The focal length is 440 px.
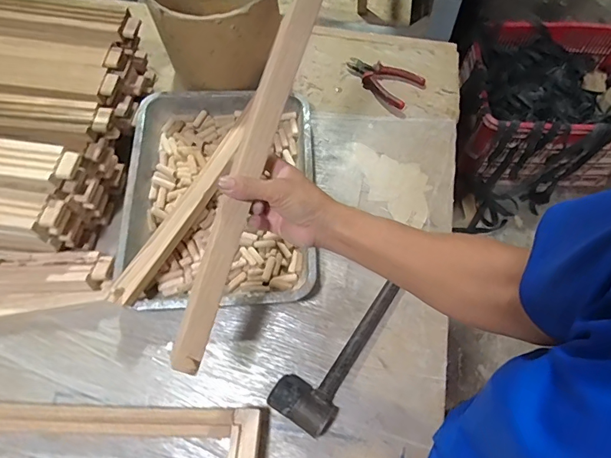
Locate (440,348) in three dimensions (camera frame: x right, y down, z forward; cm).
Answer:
(20.7, 18.3, 64.9)

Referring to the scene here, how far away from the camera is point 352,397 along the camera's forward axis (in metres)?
0.621

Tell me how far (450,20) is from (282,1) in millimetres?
609

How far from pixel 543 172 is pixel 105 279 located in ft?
4.742

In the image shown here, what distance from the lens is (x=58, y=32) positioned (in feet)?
2.454

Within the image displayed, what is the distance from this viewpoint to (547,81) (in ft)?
4.852

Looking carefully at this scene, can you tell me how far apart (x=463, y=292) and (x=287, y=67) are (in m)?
0.320

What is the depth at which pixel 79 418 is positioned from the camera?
599 millimetres

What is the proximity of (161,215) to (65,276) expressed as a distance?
0.158m

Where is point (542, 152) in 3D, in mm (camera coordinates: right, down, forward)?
(787, -255, 1378)

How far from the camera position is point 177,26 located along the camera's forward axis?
67.9cm

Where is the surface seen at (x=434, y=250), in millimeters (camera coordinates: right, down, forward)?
(134, 22, 442)

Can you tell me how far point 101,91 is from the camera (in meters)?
0.709

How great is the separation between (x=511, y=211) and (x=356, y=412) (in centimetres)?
122.3

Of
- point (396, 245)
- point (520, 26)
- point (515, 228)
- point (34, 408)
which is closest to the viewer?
point (396, 245)

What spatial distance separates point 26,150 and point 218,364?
1.309ft

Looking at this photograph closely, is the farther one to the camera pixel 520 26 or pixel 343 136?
pixel 520 26

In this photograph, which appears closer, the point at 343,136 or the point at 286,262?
the point at 286,262

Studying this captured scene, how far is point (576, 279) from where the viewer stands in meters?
0.288

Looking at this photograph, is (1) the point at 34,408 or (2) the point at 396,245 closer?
(2) the point at 396,245

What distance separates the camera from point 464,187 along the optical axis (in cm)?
163.2

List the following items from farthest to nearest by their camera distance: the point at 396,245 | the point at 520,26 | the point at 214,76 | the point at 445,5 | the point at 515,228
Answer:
the point at 515,228, the point at 520,26, the point at 445,5, the point at 214,76, the point at 396,245

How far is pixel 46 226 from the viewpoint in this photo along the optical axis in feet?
2.042
